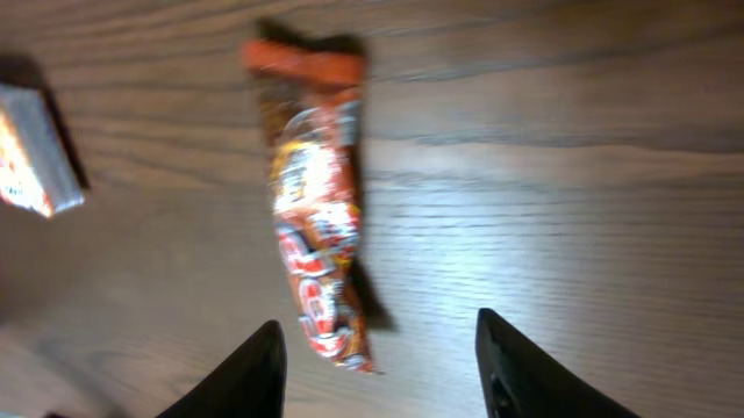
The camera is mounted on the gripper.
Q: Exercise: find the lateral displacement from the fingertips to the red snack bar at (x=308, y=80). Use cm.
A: left: 2.4cm
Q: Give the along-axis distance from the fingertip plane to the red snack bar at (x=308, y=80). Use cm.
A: approx. 8.4cm
